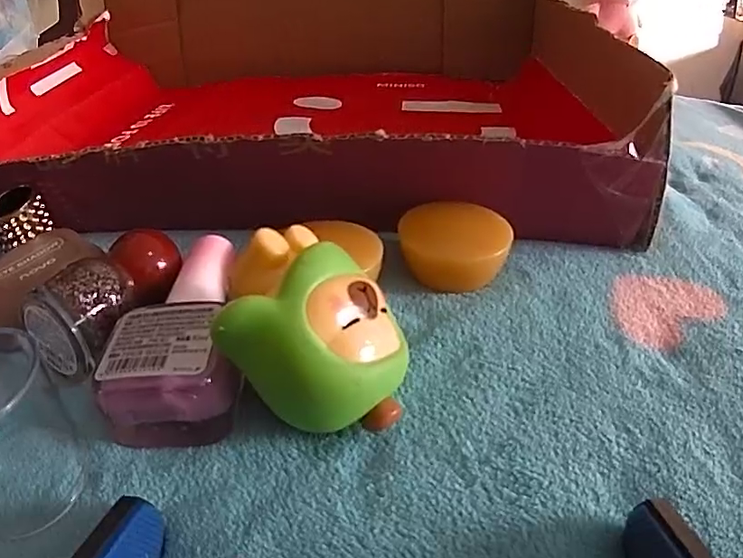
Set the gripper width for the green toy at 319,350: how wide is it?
Somewhere near 1.4in.
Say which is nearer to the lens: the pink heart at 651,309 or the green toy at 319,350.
The green toy is closest.
